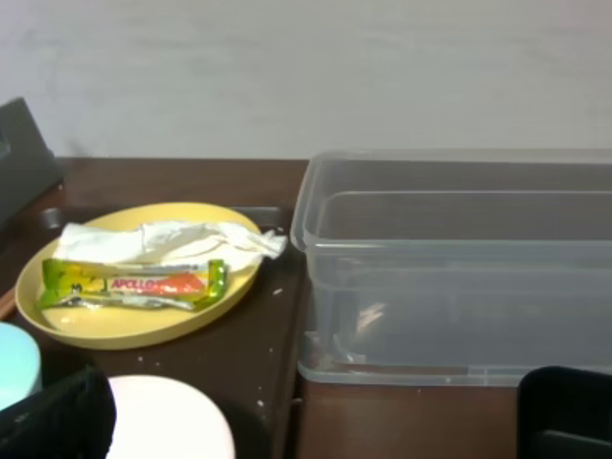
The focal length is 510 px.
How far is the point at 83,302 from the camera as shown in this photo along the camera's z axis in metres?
0.394

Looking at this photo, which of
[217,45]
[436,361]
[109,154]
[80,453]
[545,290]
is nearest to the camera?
[80,453]

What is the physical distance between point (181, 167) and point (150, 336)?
1.037 ft

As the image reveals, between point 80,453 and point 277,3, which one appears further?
point 277,3

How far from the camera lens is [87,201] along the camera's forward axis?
0.558 meters

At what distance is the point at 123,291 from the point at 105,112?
0.320 metres

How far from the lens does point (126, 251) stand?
0.423 metres

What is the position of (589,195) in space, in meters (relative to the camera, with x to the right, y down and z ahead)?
(0.214, -0.026, 0.362)

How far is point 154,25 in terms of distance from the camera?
1.878 ft

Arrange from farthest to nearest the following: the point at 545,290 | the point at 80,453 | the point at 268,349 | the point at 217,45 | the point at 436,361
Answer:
the point at 217,45
the point at 268,349
the point at 436,361
the point at 545,290
the point at 80,453

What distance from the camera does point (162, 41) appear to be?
57.9 centimetres

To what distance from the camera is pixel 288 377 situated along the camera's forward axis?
1.034 ft

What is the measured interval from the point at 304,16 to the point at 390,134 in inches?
6.28

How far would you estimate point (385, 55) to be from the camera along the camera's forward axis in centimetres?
54.3

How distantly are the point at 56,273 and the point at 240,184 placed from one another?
0.714 ft

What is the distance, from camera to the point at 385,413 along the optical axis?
0.950 ft

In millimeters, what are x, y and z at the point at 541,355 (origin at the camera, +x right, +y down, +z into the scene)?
(147, 79, 301)

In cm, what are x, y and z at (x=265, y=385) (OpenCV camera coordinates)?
(-2.4, 9.6, 31.5)

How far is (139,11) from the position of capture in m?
0.568

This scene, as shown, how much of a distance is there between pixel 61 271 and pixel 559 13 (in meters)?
0.520

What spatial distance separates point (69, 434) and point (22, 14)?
0.637 m

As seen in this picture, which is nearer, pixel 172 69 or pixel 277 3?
pixel 277 3

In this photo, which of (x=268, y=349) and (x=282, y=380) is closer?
(x=282, y=380)
